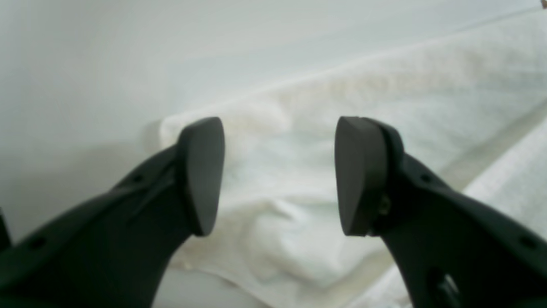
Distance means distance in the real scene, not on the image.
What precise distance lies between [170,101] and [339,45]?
130 millimetres

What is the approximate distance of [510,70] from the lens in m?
0.147

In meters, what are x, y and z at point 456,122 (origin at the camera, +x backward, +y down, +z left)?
(-0.158, -0.019, -0.109)

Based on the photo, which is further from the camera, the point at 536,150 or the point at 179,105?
the point at 179,105

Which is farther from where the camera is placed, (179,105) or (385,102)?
(179,105)

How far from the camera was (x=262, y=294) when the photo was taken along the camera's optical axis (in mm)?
209

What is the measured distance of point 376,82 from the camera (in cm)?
16.7

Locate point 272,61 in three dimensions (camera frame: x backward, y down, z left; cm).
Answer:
(-18.6, -6.2, 0.0)

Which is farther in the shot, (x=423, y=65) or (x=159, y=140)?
(x=159, y=140)

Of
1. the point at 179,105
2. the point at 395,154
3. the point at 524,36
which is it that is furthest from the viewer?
the point at 179,105

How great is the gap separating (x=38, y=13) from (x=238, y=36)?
184 mm

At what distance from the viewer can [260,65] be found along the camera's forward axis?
0.189m

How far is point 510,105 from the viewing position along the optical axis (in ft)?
0.491

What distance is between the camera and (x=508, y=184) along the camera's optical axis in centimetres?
15.6

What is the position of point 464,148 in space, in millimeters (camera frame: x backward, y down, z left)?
(-159, -3, -114)

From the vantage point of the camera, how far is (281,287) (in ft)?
0.666

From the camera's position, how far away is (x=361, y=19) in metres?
0.167

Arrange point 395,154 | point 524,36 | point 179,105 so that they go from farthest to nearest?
point 179,105 > point 524,36 > point 395,154

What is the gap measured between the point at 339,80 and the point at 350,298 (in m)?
0.147

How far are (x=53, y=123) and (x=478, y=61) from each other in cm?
32.7

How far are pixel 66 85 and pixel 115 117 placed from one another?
0.056 meters

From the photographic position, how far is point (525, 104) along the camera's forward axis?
148mm
